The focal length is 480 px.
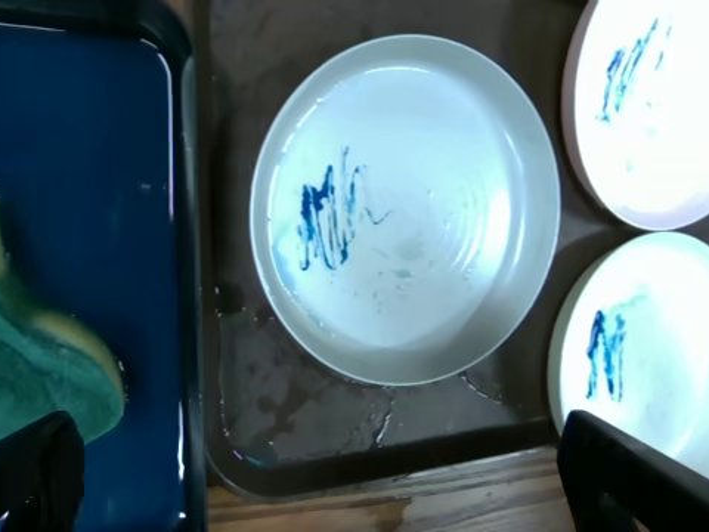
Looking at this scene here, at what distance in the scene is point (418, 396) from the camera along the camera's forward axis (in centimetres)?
29.9

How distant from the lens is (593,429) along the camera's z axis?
8.6 centimetres

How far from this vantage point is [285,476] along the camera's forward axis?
0.891 feet

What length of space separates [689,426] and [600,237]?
167 mm

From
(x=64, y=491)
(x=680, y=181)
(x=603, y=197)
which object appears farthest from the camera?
(x=680, y=181)

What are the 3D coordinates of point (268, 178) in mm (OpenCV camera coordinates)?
(-44, -45, 241)

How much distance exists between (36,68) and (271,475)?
0.770 feet

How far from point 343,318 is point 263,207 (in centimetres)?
7.6

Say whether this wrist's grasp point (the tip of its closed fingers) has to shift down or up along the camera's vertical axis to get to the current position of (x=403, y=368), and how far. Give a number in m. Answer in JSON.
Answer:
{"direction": "down", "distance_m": 0.024}

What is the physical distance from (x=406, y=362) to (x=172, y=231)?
0.149 metres

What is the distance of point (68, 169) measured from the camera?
0.208 metres

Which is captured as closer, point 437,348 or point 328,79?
point 328,79

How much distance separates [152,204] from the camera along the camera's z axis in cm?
22.4

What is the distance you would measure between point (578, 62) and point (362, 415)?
0.243 meters

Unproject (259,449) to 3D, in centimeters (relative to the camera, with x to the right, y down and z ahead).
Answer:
(-5.4, 10.3, 26.5)

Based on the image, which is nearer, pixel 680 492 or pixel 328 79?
pixel 680 492

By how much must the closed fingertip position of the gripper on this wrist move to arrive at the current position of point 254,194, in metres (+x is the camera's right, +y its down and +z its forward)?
(-0.042, -0.069, 0.139)

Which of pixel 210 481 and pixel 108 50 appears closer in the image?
pixel 108 50

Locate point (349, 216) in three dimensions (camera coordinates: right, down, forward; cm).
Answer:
(-0.3, -2.7, 26.3)

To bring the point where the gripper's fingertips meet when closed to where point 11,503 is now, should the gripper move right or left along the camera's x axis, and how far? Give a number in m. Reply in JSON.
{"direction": "left", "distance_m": 0.047}

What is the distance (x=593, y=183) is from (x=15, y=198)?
1.031ft

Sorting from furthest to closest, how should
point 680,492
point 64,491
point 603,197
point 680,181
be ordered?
point 680,181 → point 603,197 → point 64,491 → point 680,492

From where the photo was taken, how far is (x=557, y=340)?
1.066ft

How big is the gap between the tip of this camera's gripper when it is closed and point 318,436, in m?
0.195

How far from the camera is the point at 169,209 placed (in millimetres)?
227

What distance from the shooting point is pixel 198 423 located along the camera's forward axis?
236 mm

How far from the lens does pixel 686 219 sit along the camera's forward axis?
0.342m
